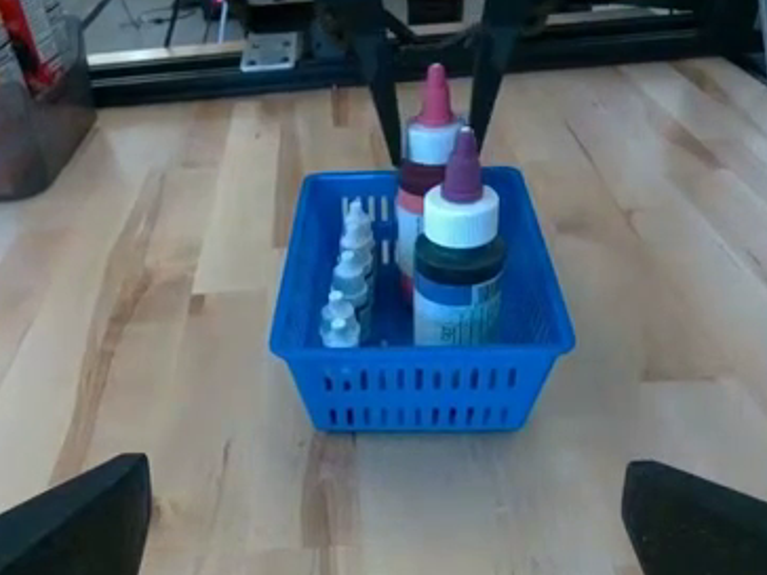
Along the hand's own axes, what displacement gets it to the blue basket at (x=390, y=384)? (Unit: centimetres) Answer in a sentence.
The gripper should go 1.4 cm right, 4.3 cm down and 15.3 cm forward.
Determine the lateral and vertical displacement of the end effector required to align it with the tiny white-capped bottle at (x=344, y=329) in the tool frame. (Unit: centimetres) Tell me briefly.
The gripper should go 0.4 cm left and 2.6 cm down.
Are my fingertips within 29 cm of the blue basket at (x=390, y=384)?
Yes
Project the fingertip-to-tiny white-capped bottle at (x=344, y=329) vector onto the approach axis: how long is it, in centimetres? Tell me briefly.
17.2 cm more.
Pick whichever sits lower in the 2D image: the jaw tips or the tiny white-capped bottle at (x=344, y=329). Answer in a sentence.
The jaw tips are lower in the 2D image.
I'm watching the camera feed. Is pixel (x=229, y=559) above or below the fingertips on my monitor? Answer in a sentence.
Pixel (x=229, y=559) appears below the fingertips in the photo.
